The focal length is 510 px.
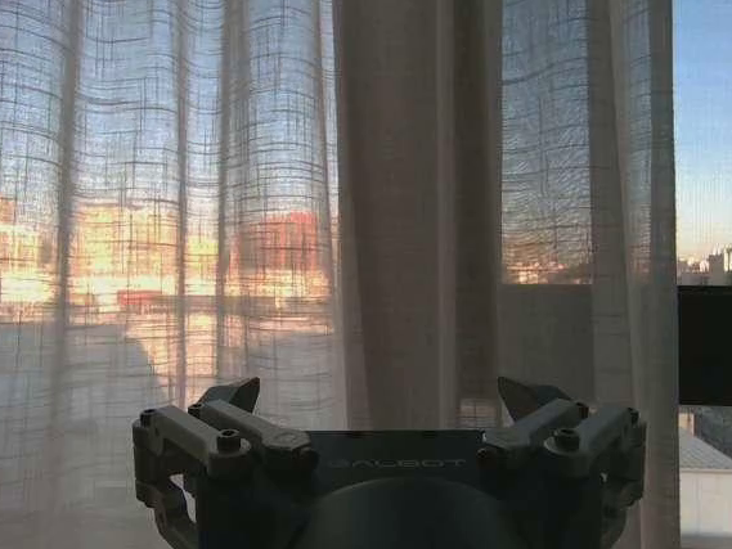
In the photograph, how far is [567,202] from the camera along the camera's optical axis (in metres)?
1.213

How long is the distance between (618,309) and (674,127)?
1.499ft

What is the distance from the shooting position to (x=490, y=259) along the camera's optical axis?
1.236 metres

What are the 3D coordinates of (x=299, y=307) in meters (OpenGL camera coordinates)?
(-0.189, -0.094, -1.423)

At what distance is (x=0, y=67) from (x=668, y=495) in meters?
1.892

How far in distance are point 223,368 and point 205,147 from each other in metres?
0.676

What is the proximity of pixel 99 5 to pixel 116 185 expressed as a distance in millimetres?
554

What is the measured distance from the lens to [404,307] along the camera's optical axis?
1.335 m

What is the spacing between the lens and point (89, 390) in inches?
52.98

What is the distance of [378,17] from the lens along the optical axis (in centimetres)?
137.1

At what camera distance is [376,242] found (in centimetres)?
138.3

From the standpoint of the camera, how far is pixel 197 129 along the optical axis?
1.537m

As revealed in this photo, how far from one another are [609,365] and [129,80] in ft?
5.016

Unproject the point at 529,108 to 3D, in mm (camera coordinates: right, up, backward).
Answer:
(405, 413, -1257)

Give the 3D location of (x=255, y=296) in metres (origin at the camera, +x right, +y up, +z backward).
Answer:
(-0.320, -0.063, -1.453)

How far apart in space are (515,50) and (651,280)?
2.158 ft

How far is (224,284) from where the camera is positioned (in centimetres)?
149.8

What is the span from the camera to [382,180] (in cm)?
136.3
